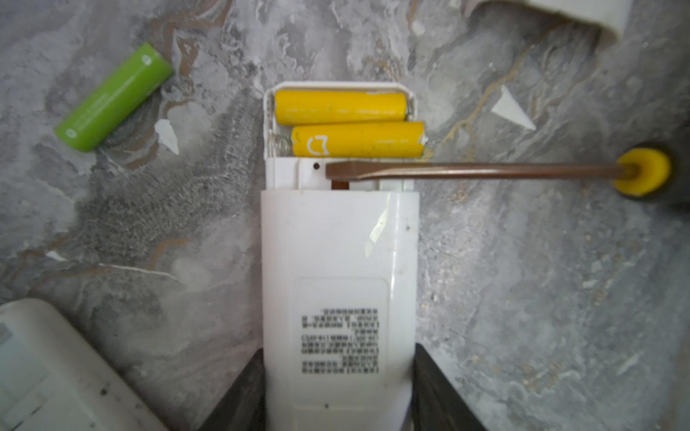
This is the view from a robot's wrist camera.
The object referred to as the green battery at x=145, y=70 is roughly 43 millimetres long.
